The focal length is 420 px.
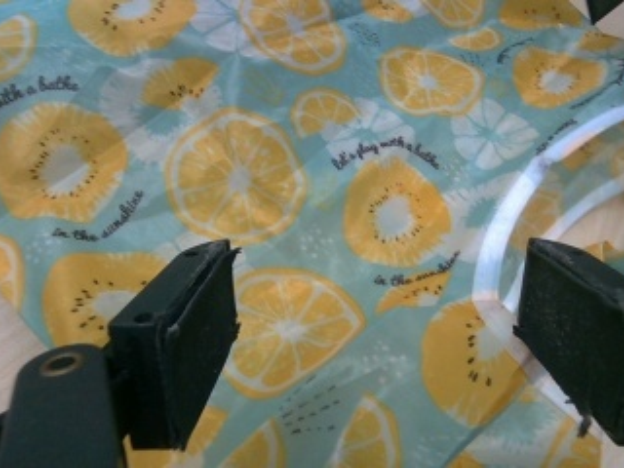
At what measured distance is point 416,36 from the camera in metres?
0.21

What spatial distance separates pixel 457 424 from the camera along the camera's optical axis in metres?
0.13

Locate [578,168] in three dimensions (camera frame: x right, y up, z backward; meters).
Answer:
(0.122, 0.030, -0.184)

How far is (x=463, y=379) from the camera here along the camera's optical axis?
133 millimetres

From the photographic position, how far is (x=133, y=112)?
0.17m

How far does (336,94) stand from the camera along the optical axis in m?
0.19

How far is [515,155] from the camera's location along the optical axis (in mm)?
184

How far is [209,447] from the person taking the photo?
132 millimetres

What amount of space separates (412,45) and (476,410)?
17.2cm

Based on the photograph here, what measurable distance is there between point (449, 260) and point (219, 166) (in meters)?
0.10

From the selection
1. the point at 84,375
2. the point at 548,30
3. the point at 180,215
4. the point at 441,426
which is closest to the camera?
the point at 84,375

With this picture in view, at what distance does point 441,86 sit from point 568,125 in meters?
0.06

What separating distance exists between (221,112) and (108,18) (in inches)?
2.20

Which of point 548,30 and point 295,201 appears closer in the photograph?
point 295,201

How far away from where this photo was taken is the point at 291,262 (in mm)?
160

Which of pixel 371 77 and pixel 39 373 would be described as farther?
pixel 371 77

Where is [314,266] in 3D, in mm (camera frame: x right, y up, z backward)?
(1, -12, -159)

